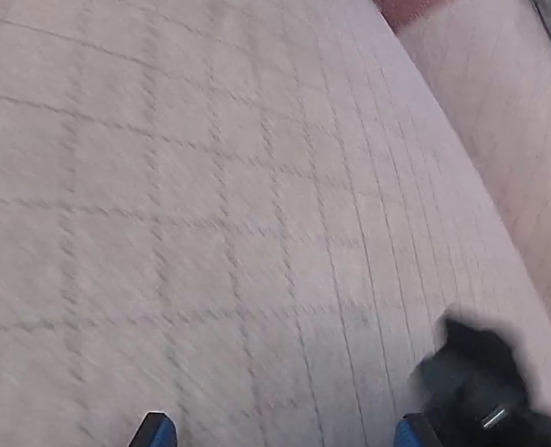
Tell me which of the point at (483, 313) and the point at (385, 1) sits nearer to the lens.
The point at (483, 313)
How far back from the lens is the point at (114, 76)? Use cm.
17.0cm
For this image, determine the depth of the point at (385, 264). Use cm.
27.7cm
